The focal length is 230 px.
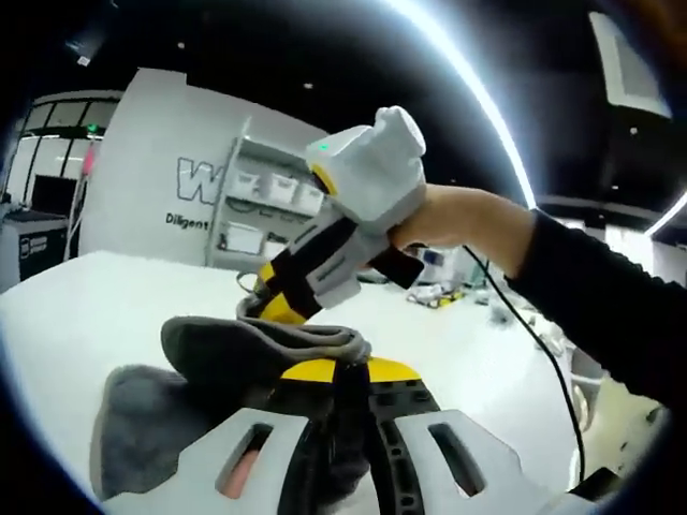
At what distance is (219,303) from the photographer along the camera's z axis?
513 mm

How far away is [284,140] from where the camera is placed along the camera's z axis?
9.131 feet

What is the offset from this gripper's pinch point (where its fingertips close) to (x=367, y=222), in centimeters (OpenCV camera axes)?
(1.8, -7.6, 4.9)

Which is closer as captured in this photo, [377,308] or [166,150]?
[377,308]

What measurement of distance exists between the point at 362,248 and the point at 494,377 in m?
0.418

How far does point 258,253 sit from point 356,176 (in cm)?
251.3

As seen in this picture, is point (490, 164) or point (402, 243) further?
point (490, 164)

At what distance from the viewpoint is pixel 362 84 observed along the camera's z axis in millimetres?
2103

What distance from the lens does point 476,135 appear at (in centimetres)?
262.5

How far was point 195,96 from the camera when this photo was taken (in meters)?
1.846

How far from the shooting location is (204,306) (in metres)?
0.460

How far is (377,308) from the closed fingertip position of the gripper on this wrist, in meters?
0.735

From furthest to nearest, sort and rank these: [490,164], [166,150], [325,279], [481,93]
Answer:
[490,164], [166,150], [481,93], [325,279]

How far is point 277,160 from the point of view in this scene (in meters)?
2.478

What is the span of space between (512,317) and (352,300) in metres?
0.753

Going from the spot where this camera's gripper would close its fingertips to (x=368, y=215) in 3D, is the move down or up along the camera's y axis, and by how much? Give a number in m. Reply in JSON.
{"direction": "up", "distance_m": 0.081}

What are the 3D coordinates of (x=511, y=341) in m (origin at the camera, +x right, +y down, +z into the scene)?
(0.558, 0.291, 0.584)

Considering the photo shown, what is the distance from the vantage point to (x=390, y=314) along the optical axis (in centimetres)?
77.6

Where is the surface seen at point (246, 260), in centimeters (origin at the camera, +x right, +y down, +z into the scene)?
(-106.1, 4.1, 222.4)

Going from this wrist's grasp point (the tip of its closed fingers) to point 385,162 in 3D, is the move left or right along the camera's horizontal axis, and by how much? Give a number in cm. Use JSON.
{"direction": "right", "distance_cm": 3.0}

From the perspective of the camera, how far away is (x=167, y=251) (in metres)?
2.068

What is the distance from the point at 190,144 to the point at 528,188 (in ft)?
17.269

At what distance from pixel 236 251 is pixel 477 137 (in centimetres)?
359.6

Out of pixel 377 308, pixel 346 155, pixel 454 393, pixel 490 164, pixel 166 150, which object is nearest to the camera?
pixel 346 155

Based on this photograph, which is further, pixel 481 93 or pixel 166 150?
pixel 166 150

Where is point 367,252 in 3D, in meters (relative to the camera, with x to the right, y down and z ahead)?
(0.016, -0.003, 0.185)

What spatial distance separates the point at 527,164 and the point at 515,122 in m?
1.221
